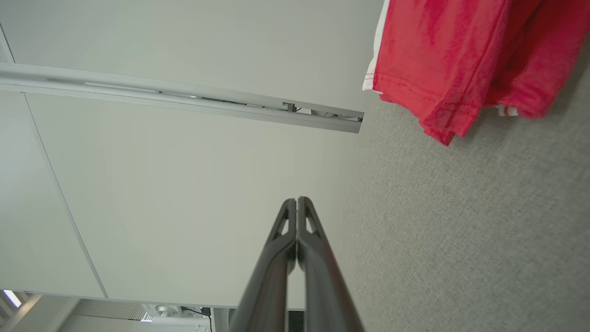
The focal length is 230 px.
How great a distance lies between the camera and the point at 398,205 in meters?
0.238

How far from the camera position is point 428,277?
185mm

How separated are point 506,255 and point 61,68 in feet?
2.787

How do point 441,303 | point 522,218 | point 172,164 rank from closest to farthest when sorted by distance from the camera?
point 522,218
point 441,303
point 172,164

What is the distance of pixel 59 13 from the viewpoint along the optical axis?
47.2 centimetres

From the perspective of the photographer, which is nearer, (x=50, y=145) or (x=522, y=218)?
(x=522, y=218)

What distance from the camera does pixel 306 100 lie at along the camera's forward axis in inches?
23.94

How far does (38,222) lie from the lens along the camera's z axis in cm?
69.3

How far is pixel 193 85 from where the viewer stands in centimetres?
56.6

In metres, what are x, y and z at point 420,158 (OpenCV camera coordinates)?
(0.118, -0.024, 0.213)

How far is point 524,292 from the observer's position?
0.117 metres

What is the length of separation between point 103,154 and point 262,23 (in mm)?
548

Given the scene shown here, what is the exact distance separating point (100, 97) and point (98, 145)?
0.440ft

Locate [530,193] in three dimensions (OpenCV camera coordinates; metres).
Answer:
(0.130, 0.005, 0.120)

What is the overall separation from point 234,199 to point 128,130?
33.6cm

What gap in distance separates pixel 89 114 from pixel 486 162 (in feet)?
2.605

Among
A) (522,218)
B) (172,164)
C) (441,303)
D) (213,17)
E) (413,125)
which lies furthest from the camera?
(172,164)

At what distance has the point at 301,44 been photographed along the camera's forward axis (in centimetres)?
54.9

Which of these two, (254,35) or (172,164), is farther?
(172,164)

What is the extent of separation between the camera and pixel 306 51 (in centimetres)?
55.7

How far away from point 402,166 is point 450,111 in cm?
10.7

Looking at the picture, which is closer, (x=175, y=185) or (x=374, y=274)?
(x=374, y=274)

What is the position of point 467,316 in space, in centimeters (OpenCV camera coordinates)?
(11.5, 8.8, 14.8)
